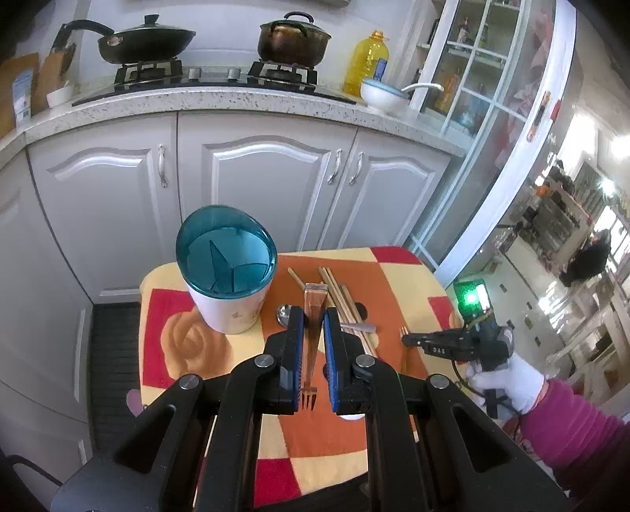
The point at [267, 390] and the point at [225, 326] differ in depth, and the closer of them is the point at [267, 390].
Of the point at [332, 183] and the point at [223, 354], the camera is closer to the point at [223, 354].
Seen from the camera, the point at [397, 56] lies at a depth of 33 in.
